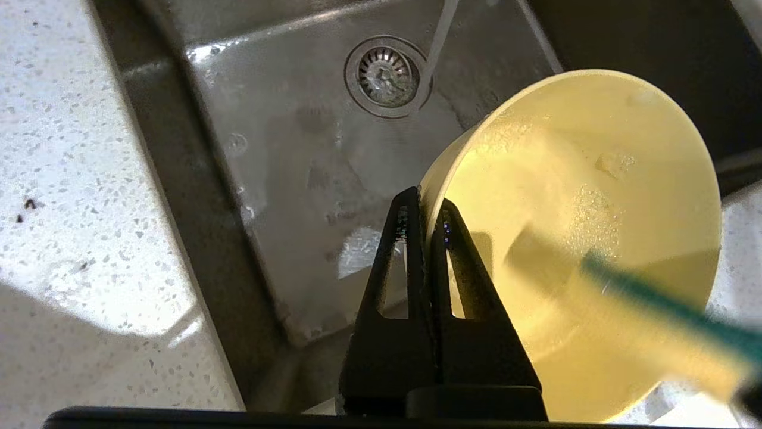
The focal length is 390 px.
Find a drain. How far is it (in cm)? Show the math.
Position in the image: (384, 61)
Endpoints: (347, 87), (420, 69)
Size in pixels = sqrt((420 - 347)^2 + (87 - 69)^2) = 75 px
True size ≈ 10.4 cm
Distance = focal length * true size / size in pixels = 390 * 10.4 / 75 = 54.1 cm
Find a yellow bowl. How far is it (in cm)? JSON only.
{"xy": [583, 162], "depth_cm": 16.8}
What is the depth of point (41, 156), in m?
0.221
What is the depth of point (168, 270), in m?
0.221
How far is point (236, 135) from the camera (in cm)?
46.4
